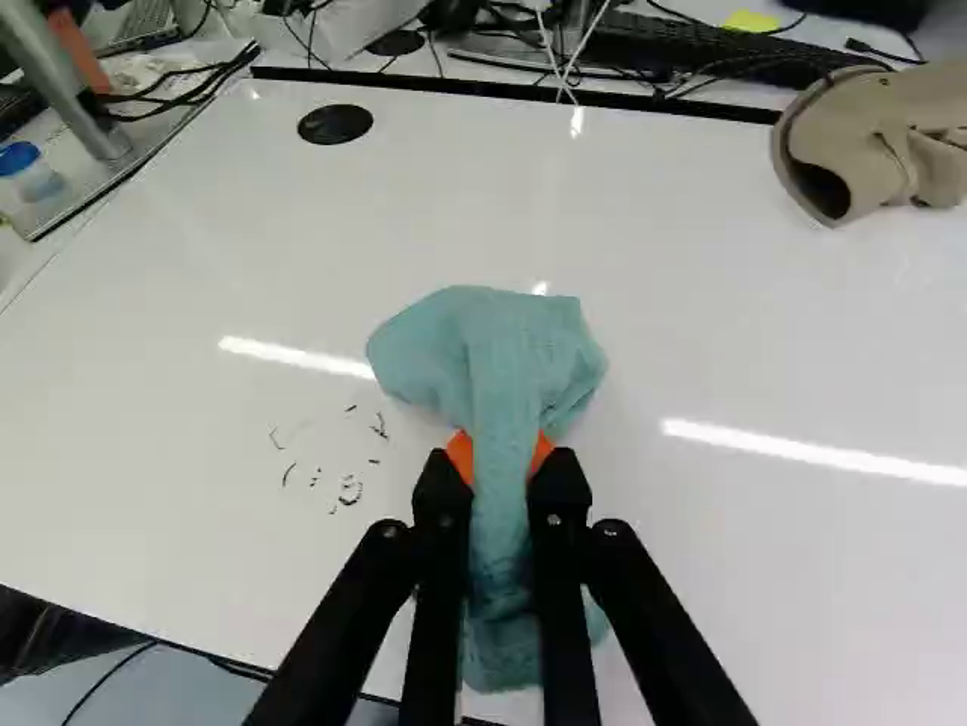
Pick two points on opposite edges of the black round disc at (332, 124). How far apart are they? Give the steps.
Real size: about 8.9 cm
Endpoints: (299, 124), (372, 124)
Size in the image = 372 - 299 = 73 px
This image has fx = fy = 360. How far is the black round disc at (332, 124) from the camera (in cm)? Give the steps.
Depth = focal length * real size / size in the image = 360 * 8.9 / 73 = 43.9 cm
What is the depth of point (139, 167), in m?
0.470
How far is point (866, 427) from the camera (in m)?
0.249
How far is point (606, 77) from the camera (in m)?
0.469
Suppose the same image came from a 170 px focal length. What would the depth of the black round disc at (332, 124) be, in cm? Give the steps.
Depth = focal length * real size / size in the image = 170 * 8.9 / 73 = 20.7 cm
